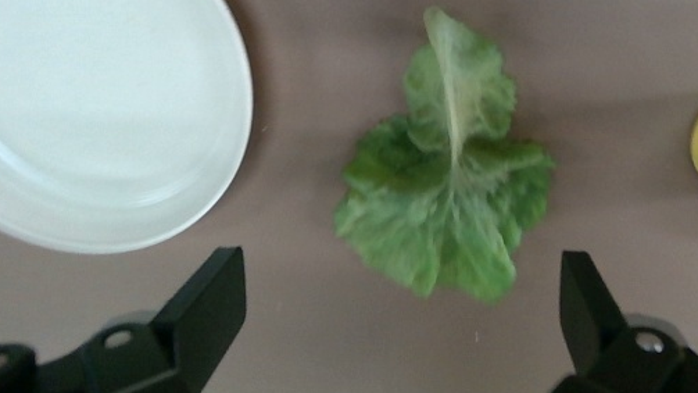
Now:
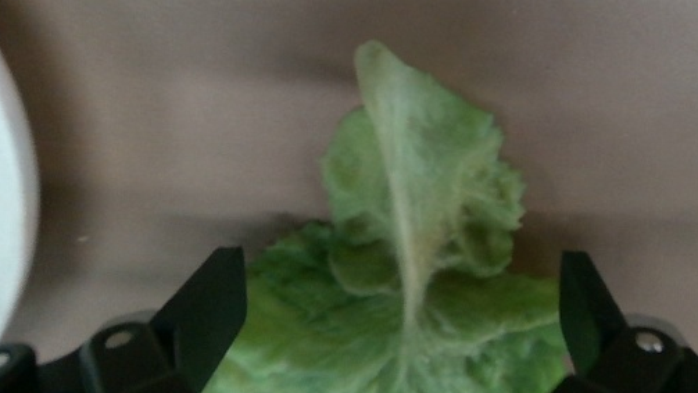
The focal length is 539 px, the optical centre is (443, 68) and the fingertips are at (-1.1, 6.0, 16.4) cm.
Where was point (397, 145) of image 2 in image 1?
[447, 59]
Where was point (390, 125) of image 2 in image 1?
[443, 49]
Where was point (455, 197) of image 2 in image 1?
[478, 91]
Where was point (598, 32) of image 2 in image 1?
[558, 1]
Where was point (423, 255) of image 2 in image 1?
[461, 123]
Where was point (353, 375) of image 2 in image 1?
[424, 194]
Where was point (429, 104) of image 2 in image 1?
[462, 39]
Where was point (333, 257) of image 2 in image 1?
[410, 131]
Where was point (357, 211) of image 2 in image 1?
[423, 103]
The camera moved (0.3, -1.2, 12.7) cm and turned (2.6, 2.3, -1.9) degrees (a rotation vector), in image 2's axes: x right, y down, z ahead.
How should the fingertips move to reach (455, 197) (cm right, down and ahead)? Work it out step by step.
Same point in image 1: (478, 91)
Lens distortion: small
With the camera's turn undone = (478, 91) rotated by (-2.6, -2.3, 1.9) degrees = (455, 116)
Shift in y = 116 - 197 = -81 px
Pixels from centre = 116 - 68 = 48 px
Depth = (focal length * move down - pixels from centre * move ahead) / shift = (539 * (-1.2) - 48 * 12.7) / (-81) = (-646.8 - 609.6) / (-81) = -1256.4 / (-81) = 15.5 cm
Right of the camera = (x - centre x) * depth / focal length = (455 - 443) * 15.5 / 539 = 0.3 cm
Down from the camera = (y - centre y) * depth / focal length = (197 - 68) * 15.5 / 539 = 3.7 cm
Offset = (right, down, depth) - fingertips = (0.3, 3.7, 15.5) - (-1.1, 6.0, 16.4) = (1.4, -2.3, -0.9) cm
If I closed now, would that point be between the fingertips? no
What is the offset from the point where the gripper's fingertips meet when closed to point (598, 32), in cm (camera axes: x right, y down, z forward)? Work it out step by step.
Same point in image 1: (558, 1)
Lens distortion: small
With the camera's turn undone = (558, 1) rotated by (-2.6, -2.3, 1.9) degrees = (537, 30)
Shift in x = 537 - 598 = -61 px
Pixels from centre = 537 - 443 = 94 px
Depth = (focal length * move right - pixels from centre * move ahead) / shift = (539 * 0.3 - 94 * 12.7) / (-61) = (161.7 - 1193.8) / (-61) = -1032.1 / (-61) = 16.9 cm
Right of the camera = (x - centre x) * depth / focal length = (598 - 443) * 16.9 / 539 = 4.9 cm
Down from the camera = (y - centre y) * depth / focal length = (32 - 68) * 16.9 / 539 = -1.1 cm
Offset = (right, down, depth) - fingertips = (4.9, -1.1, 16.9) - (-1.1, 6.0, 16.4) = (6.0, -7.1, 0.5) cm
If I closed now, would that point be between the fingertips? no
